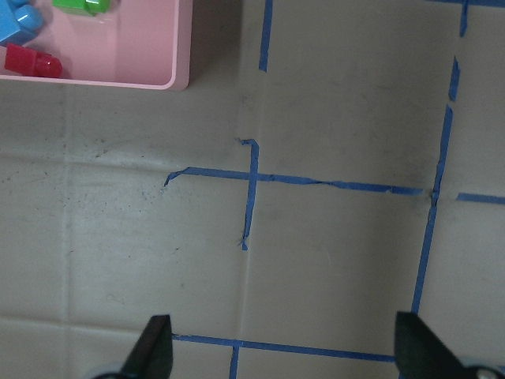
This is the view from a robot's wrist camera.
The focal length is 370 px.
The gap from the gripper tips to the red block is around 448 millimetres.
